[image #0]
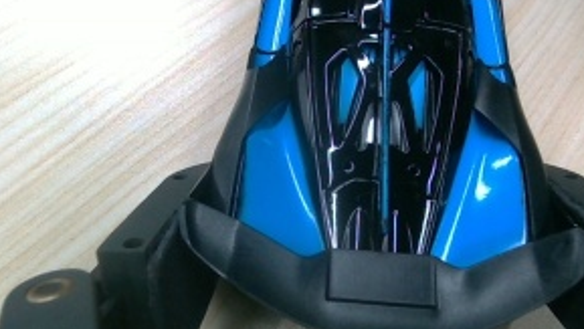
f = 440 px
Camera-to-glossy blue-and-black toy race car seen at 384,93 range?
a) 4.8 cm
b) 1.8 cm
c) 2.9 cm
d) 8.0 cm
d)

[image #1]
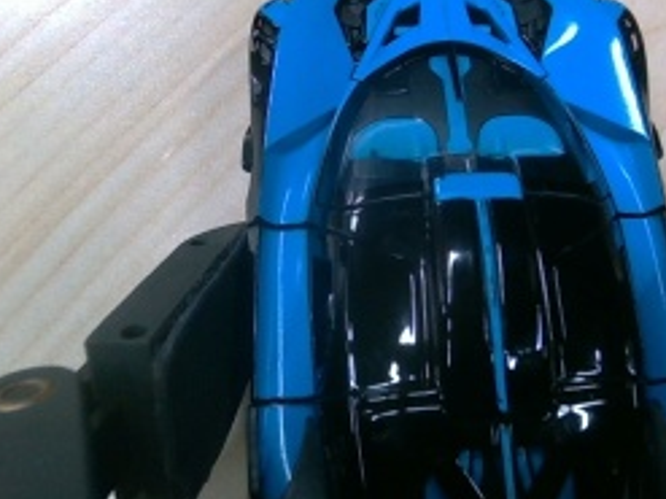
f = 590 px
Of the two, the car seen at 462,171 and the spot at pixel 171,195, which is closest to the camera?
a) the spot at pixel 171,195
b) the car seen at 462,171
b)

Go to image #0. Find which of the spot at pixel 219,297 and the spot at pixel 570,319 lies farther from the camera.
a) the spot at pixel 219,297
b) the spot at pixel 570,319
a)

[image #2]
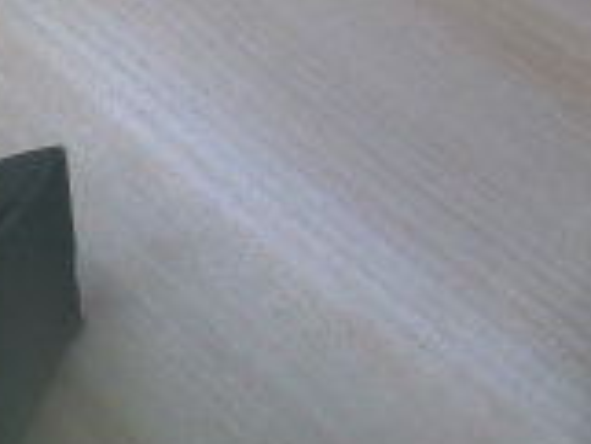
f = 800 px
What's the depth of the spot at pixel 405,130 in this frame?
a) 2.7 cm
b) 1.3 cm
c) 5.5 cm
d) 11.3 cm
d)

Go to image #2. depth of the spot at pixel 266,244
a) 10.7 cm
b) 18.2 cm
a)

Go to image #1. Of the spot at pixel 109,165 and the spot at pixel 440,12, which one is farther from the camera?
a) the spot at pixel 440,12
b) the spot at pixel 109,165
b)

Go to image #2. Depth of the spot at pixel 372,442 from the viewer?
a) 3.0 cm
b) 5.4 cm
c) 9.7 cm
c)

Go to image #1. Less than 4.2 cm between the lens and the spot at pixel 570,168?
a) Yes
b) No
b)

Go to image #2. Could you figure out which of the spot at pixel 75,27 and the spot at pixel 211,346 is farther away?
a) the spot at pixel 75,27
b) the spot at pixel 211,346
a)

